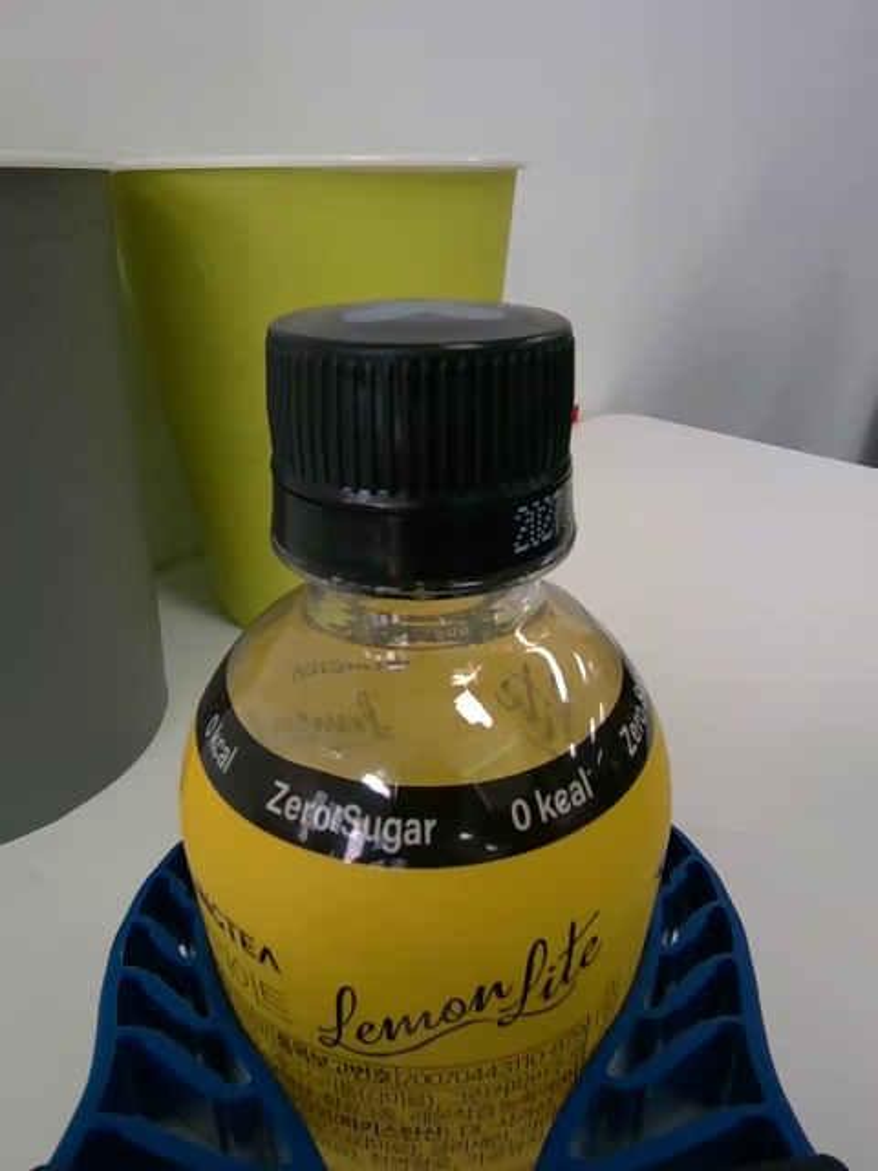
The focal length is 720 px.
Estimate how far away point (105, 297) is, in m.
0.248
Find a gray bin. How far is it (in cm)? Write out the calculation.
Position in the image: (81, 644)
Edges: (83, 165), (83, 800)
Apparent size = 800 - 165 = 635 px
Actual size ≈ 23.7 cm
Depth = focal length * actual size / apparent size = 720 * 23.7 / 635 = 26.9 cm
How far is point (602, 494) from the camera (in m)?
0.585
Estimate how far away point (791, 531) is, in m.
0.529
